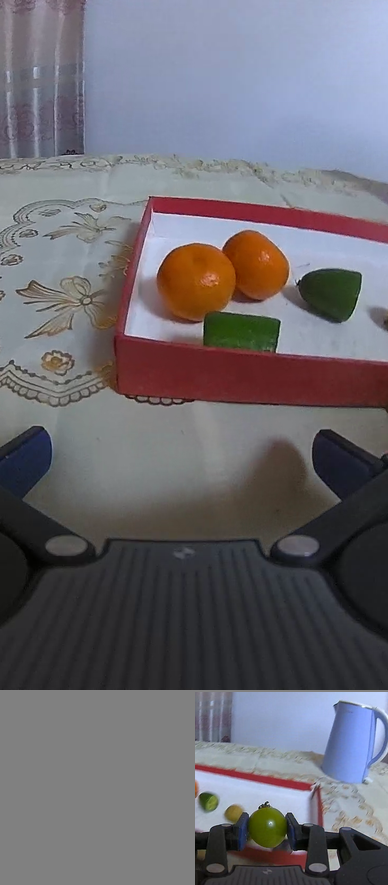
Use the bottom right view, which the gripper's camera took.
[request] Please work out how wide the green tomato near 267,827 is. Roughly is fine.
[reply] 3cm
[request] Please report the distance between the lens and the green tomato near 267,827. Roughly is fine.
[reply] 12cm
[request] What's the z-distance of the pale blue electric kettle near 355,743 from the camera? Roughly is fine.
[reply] 44cm
